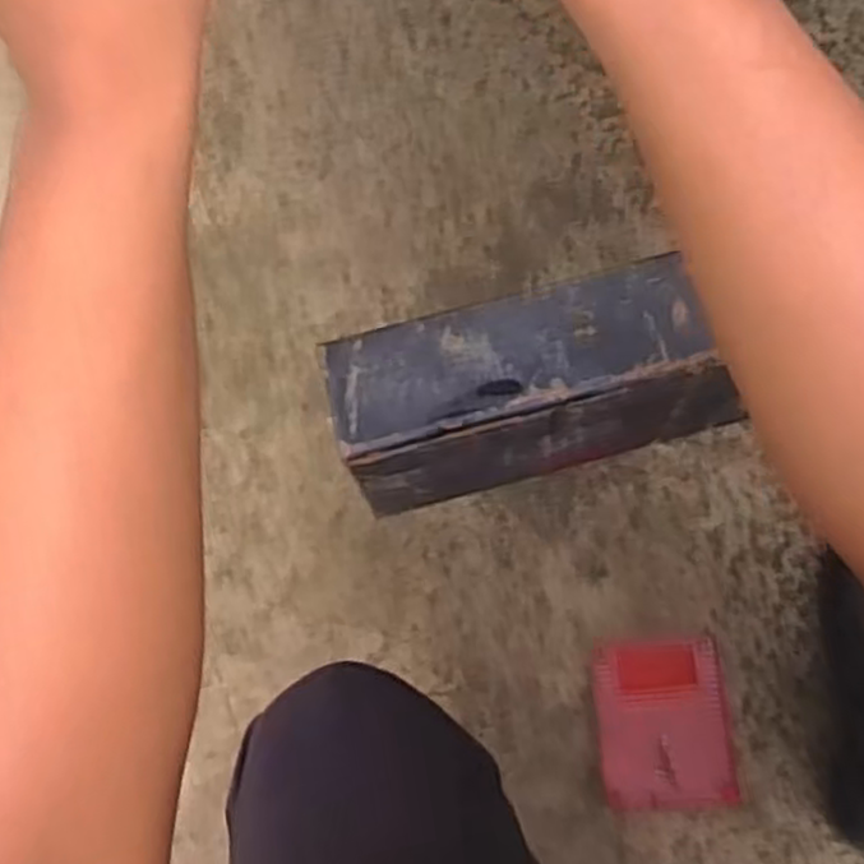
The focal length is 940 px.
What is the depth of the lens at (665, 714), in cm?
86.2
